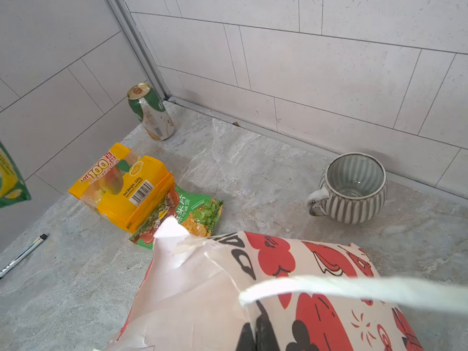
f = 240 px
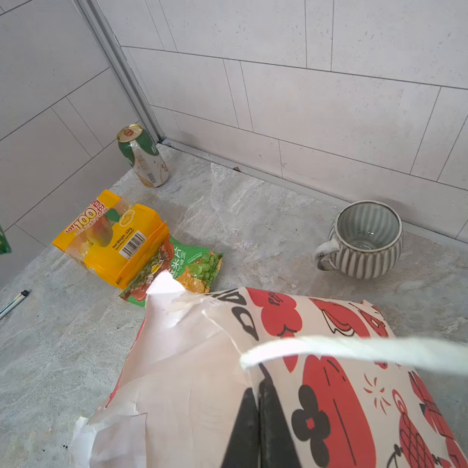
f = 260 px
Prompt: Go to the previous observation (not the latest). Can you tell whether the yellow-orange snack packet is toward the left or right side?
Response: left

